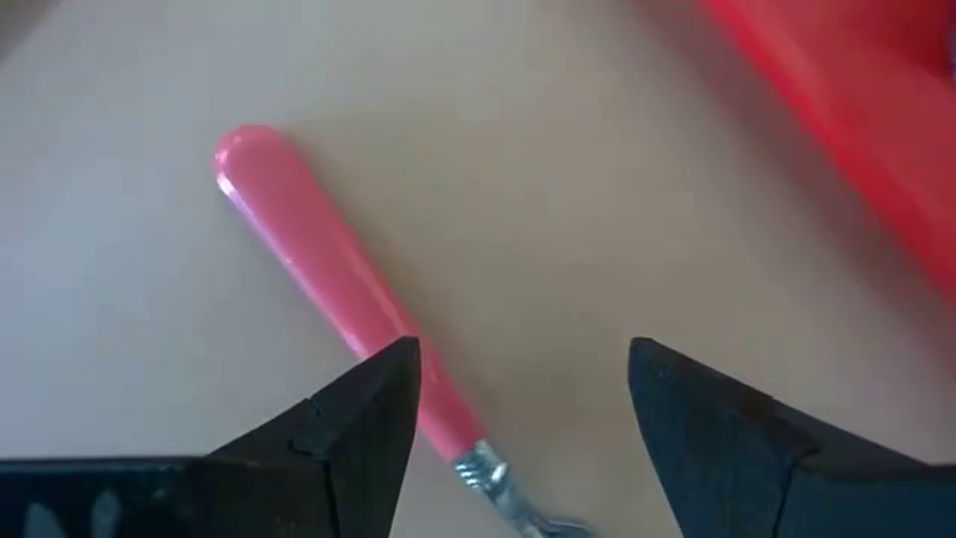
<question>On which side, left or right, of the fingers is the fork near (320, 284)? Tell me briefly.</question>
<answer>To reach the fork near (320, 284), the hand has to go left.</answer>
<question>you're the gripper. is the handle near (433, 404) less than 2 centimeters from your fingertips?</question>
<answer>nope</answer>
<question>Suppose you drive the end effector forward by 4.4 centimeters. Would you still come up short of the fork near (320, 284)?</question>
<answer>nope</answer>
